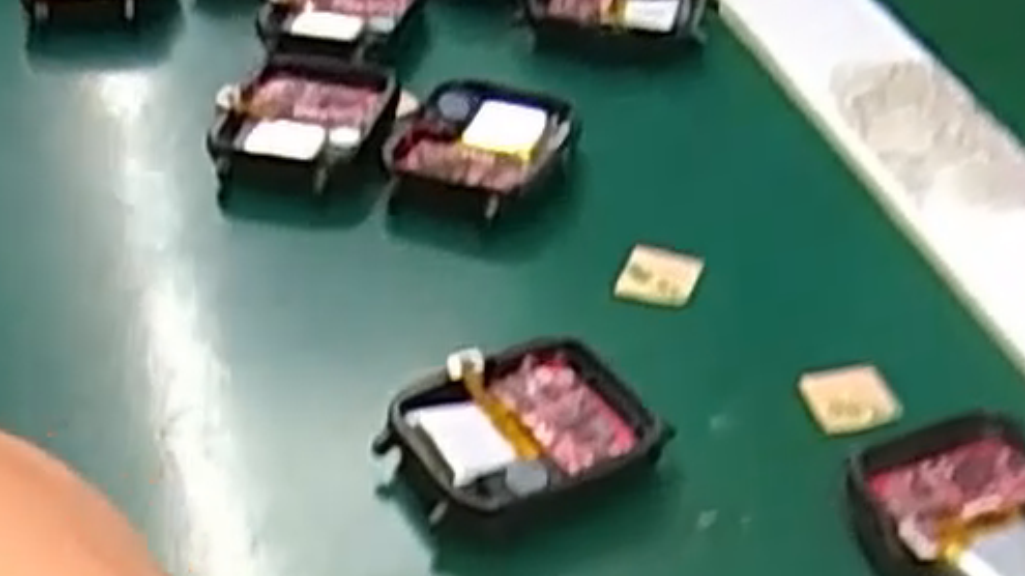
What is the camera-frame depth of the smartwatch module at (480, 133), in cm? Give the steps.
Opposite edges: (397, 126), (569, 152)
Actual span across the line of sight: about 3.9 cm
Apparent span = sqrt((569 - 397)^2 + (152 - 126)^2) = 174 px
Focal length: about 1620 px
Depth = focal length * actual span / apparent span = 1620 * 3.9 / 174 = 36.3 cm
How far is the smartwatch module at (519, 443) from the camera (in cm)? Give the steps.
Opposite edges: (398, 473), (624, 381)
Actual span across the line of sight: about 4.4 cm
Apparent span = sqrt((624 - 398)^2 + (473 - 381)^2) = 244 px
Depth = focal length * actual span / apparent span = 1620 * 4.4 / 244 = 29.2 cm
